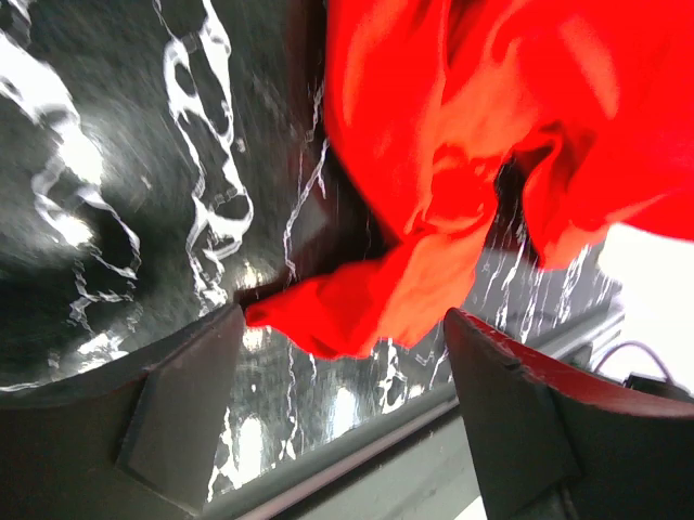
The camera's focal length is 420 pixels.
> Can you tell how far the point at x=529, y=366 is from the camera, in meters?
0.092 m.
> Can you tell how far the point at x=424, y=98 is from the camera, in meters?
0.185 m.
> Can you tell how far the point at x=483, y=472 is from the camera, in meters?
0.110 m.
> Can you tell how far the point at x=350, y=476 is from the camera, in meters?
0.276 m.
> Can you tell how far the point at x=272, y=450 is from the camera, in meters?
0.218 m.
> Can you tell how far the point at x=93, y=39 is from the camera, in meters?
0.126 m.
